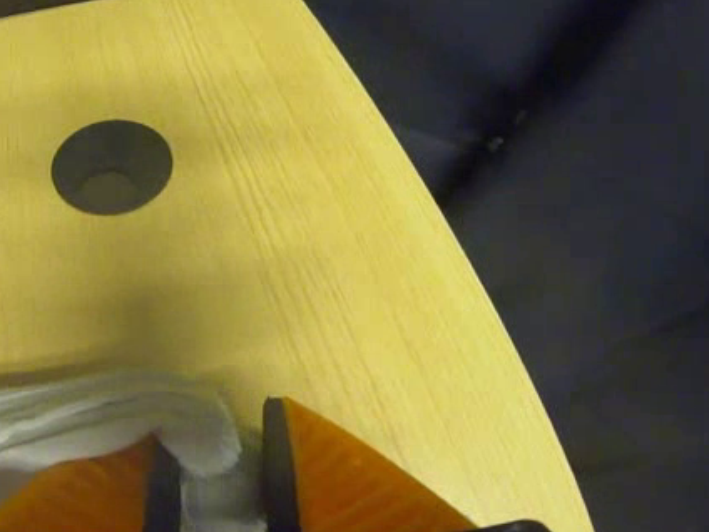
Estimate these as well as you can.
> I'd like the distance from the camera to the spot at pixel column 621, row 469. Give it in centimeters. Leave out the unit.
77.2
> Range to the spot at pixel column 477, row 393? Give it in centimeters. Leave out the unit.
21.6
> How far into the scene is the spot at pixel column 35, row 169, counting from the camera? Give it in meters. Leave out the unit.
0.209
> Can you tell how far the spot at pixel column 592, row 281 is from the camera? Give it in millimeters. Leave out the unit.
533
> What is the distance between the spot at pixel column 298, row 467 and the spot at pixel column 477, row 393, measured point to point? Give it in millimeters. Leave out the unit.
121
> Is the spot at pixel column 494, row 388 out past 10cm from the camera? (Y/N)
Y.
